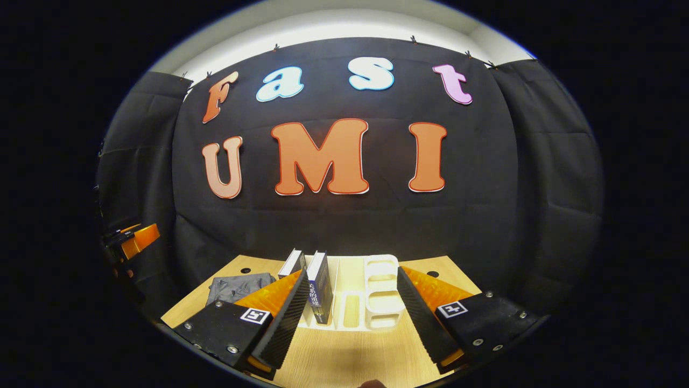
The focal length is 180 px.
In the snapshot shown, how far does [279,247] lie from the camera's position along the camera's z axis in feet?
2.47

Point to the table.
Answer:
(350, 355)

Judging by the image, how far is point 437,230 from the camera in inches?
26.38

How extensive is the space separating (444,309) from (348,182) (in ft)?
1.86

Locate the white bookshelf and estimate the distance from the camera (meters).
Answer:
[371, 296], 0.377 meters

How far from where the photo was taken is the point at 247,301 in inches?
3.19

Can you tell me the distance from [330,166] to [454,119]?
1.955 feet

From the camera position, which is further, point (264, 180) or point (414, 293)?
point (264, 180)

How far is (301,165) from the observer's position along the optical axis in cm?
60.7

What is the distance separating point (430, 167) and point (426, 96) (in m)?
0.37

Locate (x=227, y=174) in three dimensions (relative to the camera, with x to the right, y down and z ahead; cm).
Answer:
(-53.8, -12.1, 64.8)

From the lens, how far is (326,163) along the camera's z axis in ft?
1.98

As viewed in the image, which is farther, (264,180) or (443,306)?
(264,180)

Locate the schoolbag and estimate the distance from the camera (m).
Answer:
(237, 285), 0.509 m

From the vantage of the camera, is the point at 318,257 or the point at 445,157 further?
the point at 445,157

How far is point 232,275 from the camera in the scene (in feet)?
1.98

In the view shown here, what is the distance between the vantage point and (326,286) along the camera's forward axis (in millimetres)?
436

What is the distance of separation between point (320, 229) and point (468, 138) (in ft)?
2.60

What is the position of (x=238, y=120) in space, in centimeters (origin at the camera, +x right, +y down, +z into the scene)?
(-49.3, -40.5, 60.8)

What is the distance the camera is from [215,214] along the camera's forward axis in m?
0.71
